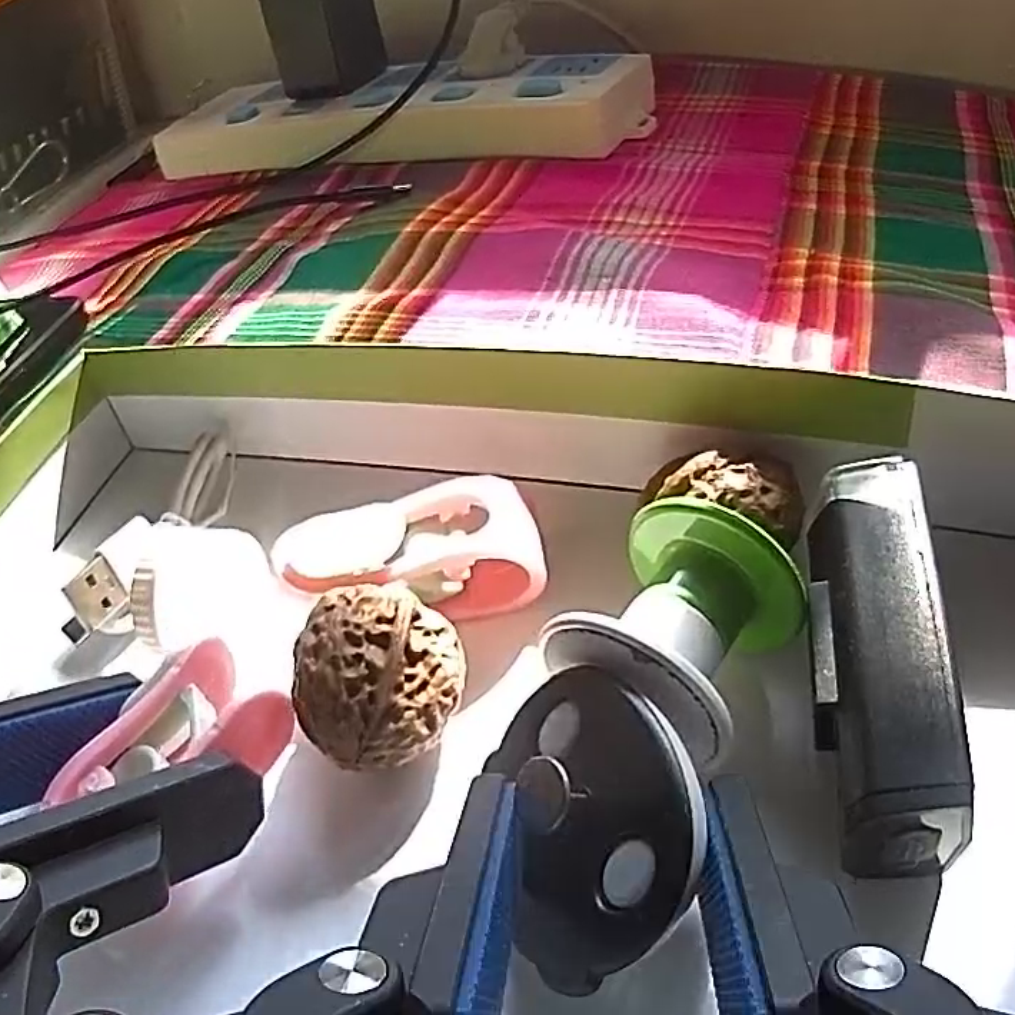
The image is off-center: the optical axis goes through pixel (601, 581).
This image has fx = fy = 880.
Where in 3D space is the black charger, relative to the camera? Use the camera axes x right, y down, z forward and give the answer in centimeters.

(-12.6, -25.5, 32.8)

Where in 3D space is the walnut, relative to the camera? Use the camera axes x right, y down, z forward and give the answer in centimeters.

(-3.5, 1.5, 13.5)

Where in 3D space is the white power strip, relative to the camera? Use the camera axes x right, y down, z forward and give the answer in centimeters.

(-7.8, -19.4, 33.1)

